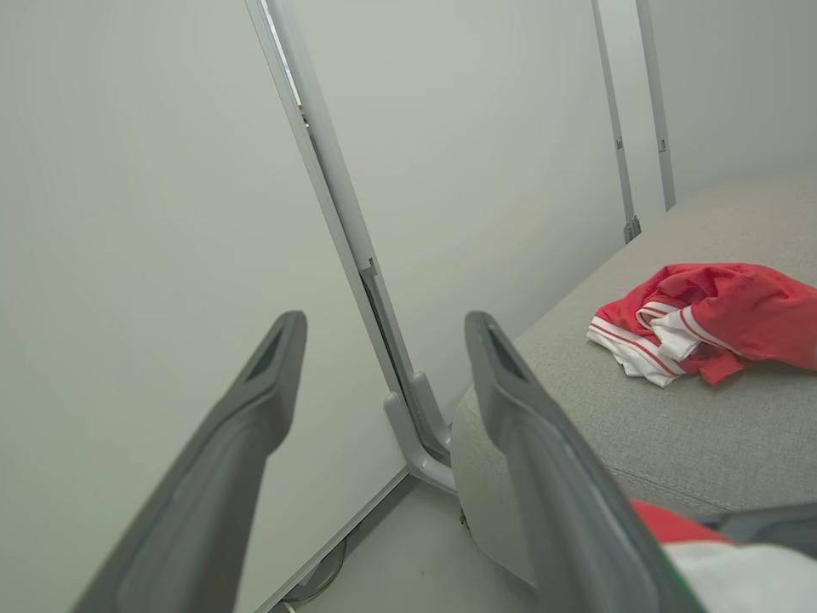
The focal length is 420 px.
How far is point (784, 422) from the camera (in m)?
0.334
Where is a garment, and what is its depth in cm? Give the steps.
Position in the image: (714, 316)
Edges: (713, 264), (719, 381)
Size in pixels = √((719 − 713)² + (381 − 264)²) = 117 px
Real size ≈ 11.1 cm
Distance from the camera = focal length × real size / size in pixels = 420 × 11.1 / 117 = 39.8 cm
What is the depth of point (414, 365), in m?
0.859
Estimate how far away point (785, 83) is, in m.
0.965
